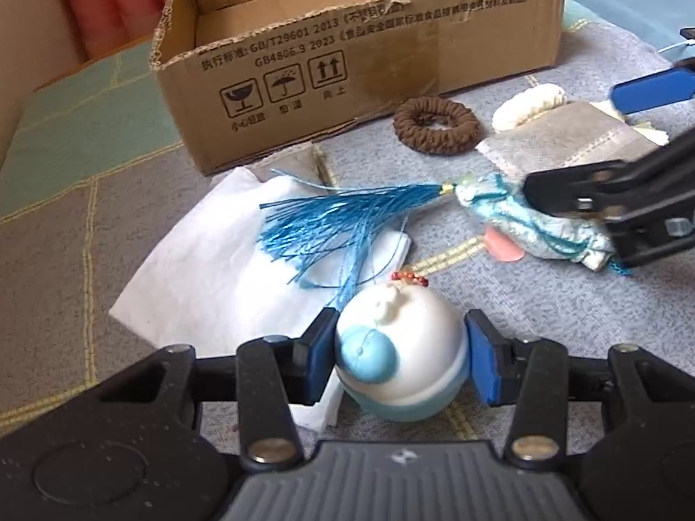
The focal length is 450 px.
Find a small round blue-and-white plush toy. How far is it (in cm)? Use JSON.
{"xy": [400, 336], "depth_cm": 12.2}
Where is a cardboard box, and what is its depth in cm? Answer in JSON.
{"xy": [283, 40], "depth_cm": 20.7}
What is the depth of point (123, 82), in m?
0.333
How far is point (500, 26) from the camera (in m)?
0.257
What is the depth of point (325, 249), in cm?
18.7
